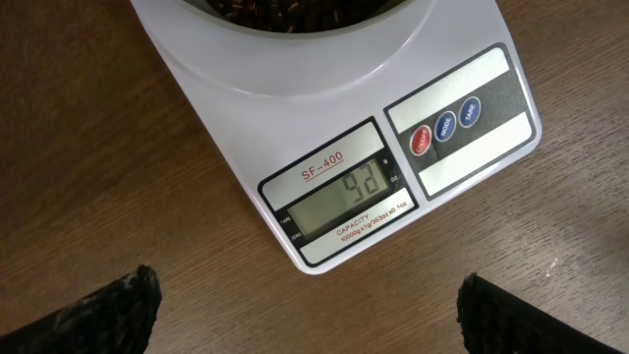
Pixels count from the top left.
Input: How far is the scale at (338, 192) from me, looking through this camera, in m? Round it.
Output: around 0.17 metres
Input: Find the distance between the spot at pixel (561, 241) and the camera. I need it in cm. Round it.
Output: around 20 centimetres
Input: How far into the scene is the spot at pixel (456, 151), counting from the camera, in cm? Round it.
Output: around 17 centimetres
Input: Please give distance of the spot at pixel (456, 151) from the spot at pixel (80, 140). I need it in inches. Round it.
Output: around 8 inches
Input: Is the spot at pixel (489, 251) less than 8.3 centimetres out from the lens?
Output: no
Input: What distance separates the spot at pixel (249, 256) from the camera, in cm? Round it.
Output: around 19 centimetres
